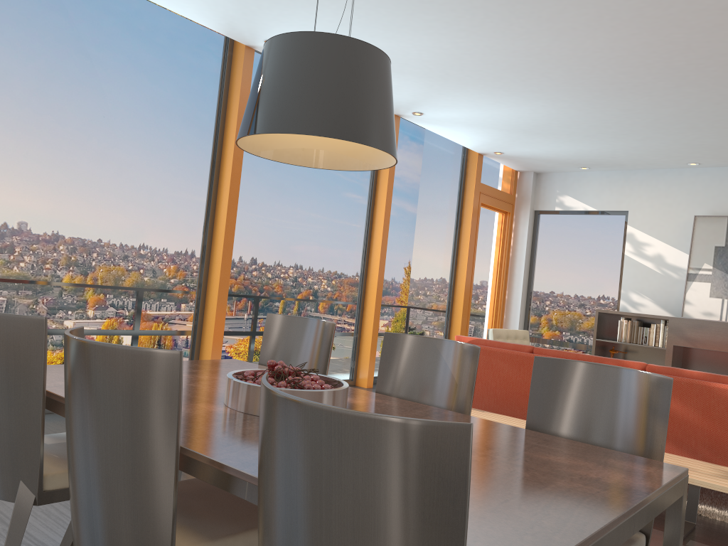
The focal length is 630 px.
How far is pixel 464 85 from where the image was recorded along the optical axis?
236 inches

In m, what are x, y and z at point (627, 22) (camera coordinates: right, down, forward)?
(1.81, -1.69, 4.34)

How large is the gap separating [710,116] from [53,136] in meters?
5.86

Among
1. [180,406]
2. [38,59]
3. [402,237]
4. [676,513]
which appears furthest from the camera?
[402,237]

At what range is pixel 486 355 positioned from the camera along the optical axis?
463 centimetres

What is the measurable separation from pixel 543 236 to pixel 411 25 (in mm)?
5601

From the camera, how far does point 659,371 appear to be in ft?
13.0

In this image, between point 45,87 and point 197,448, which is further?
point 45,87

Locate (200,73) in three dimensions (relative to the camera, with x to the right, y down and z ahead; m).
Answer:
(-1.40, -1.67, 5.42)

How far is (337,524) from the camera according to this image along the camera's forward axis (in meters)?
1.00

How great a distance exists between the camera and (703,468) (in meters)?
3.43

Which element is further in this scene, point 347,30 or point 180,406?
point 347,30

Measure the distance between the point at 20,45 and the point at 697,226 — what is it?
770 centimetres

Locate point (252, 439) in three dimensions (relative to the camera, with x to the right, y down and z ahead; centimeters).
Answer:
(-31, 47, 172)

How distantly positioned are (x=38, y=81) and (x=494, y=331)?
4933 mm

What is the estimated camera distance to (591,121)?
22.1 feet

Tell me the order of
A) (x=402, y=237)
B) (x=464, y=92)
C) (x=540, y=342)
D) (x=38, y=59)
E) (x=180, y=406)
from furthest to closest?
(x=540, y=342) > (x=402, y=237) > (x=464, y=92) > (x=38, y=59) > (x=180, y=406)

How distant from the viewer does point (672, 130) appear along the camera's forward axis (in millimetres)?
6744

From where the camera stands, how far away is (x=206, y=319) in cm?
553

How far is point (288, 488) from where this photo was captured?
1054mm

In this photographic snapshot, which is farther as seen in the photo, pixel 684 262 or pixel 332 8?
pixel 684 262

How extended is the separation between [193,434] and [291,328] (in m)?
1.54

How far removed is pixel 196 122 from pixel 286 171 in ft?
3.68
